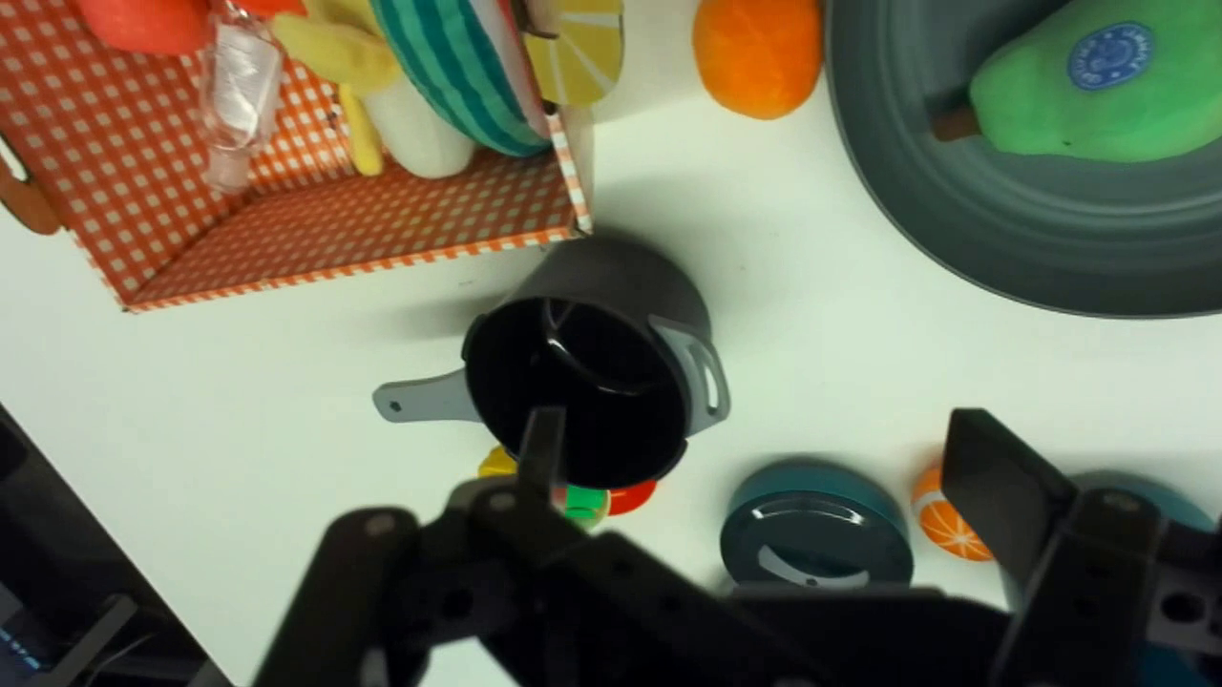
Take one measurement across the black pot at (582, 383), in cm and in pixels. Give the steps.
Physical span ≈ 11.4 cm
Opposite edges: (500, 303), (643, 481)
Span in the image = sqrt((643 - 500)^2 + (481 - 303)^2) = 228 px
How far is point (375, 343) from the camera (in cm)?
46.3
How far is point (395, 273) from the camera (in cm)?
42.7
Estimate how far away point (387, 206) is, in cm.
34.1
